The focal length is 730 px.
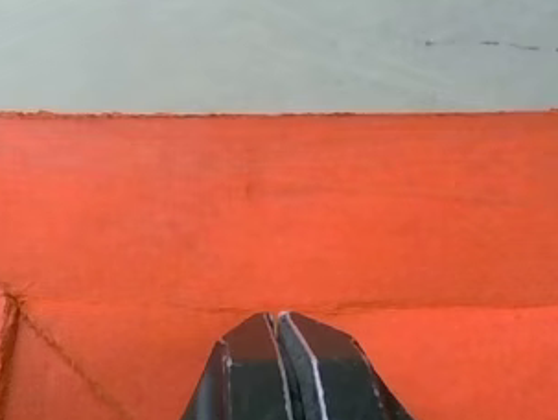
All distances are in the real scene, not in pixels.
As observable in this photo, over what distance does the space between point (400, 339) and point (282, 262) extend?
0.021 metres

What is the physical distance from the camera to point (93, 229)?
4.29 inches

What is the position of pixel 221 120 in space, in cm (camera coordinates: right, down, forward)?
(-1.0, -1.6, 13.1)

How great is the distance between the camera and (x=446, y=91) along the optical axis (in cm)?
13.8

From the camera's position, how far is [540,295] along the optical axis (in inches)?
4.21

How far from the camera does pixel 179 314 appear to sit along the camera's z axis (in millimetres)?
102

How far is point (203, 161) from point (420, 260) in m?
0.038

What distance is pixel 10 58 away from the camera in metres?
0.140

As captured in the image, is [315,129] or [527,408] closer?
[527,408]

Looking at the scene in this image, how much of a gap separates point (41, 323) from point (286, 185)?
0.045 m

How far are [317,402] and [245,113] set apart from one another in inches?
2.91

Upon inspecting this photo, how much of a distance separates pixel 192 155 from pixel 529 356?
0.061 meters

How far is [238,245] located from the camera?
11.0 centimetres

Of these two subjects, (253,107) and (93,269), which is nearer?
(93,269)

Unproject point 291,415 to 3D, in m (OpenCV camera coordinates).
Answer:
(0.001, 0.020, 0.068)

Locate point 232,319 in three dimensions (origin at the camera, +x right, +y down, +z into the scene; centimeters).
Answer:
(-0.7, 1.6, 10.3)

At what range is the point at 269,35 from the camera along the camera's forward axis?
0.147 metres

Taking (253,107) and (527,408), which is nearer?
(527,408)

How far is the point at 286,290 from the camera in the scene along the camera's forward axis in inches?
4.18

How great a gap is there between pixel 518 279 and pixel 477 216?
0.041 ft

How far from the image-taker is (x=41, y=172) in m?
0.116
